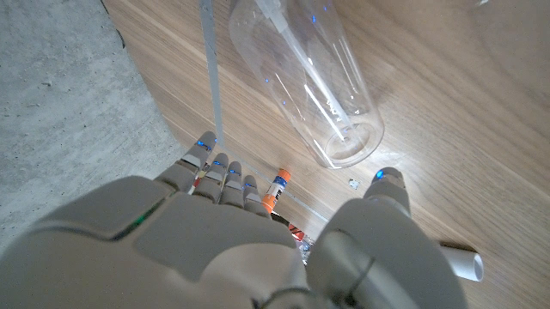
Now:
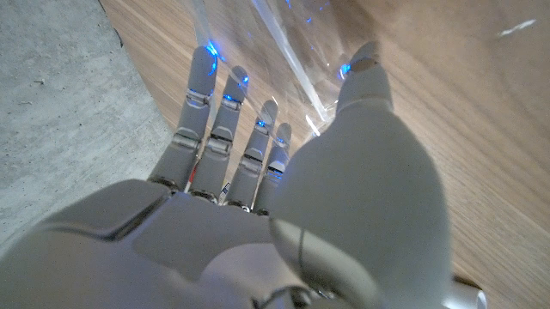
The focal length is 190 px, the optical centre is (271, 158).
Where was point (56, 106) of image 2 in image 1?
[62, 107]
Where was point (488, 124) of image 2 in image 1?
[474, 86]
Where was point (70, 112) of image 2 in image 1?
[75, 114]
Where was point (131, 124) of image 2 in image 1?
[132, 125]
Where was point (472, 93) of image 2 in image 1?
[458, 58]
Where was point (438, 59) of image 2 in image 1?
[428, 31]
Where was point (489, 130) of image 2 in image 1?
[475, 91]
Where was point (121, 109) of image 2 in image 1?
[123, 110]
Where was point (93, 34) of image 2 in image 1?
[96, 36]
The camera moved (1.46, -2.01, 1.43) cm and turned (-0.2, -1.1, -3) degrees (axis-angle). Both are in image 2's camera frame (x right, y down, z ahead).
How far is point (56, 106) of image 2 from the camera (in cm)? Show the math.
In image 1: (62, 107)
Lens distortion: small
Corrected for the turn = (62, 107) rotated by (0.2, 1.1, 3) degrees = (73, 97)
Shift in x = 73 − 56 = 17 px
Pixels from centre = 73 − 271 = -198 px
Depth = (focal length × move right − pixels from centre × move ahead) ÷ shift = (190 × 1.46 − (-198) × 1.43) ÷ 17 = (277.4 − (-283.14)) ÷ 17 = 560.54 ÷ 17 = 33.0 cm
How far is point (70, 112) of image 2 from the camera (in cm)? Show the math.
In image 1: (75, 114)
Lens distortion: small
Corrected for the turn = (75, 114) rotated by (0.2, 1.1, 3) degrees = (85, 104)
Shift in x = 85 − 70 = 15 px
Pixels from centre = 85 − 271 = -186 px
Depth = (focal length × move right − pixels from centre × move ahead) ÷ shift = (190 × 1.46 − (-186) × 1.43) ÷ 15 = (277.4 − (-265.98)) ÷ 15 = 543.38 ÷ 15 = 36.2 cm
